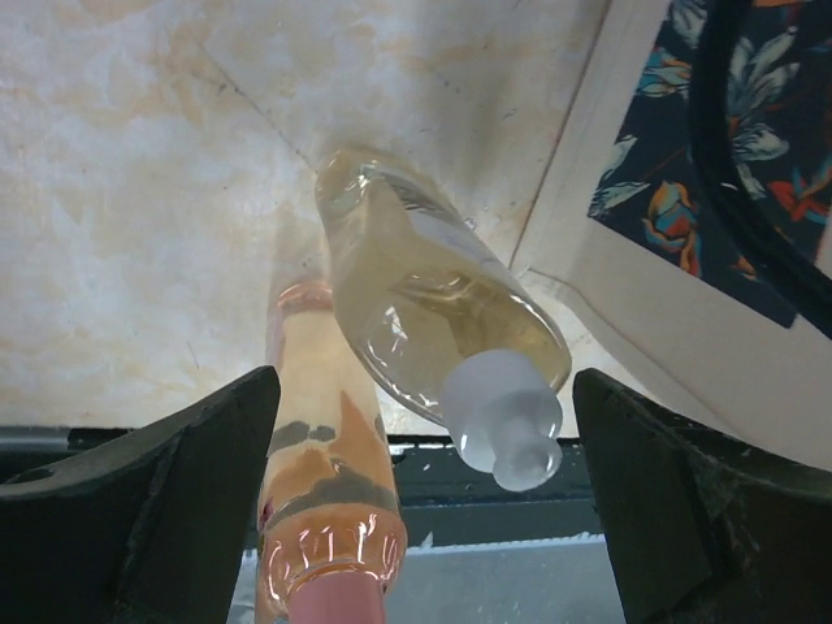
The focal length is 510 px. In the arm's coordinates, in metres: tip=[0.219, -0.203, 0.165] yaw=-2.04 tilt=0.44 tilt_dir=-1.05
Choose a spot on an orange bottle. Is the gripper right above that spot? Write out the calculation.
Orange bottle: pixel (326, 499)
Going straight down, the gripper lands at: (425, 378)
Error right in the image ~ -0.033 m
Error up in the image ~ -0.041 m
Image right, in the arm's axes = (cos(yaw), sin(yaw)) = (cos(-2.04), sin(-2.04)) = (-0.452, -0.892)
Image up, in the arm's axes = (-sin(yaw), cos(yaw)) = (0.892, -0.452)
Move = error right * image right + error up * image up = -0.033 * (-0.452, -0.892) + (-0.041) * (0.892, -0.452) = (-0.022, 0.048) m
Target = tip + move = (0.219, -0.203) + (-0.022, 0.048) = (0.197, -0.155) m
Length of the move = sqrt((-0.022)**2 + 0.048**2) = 0.053 m
Lined up (within 0.02 m)? 0.053 >= 0.02, so no
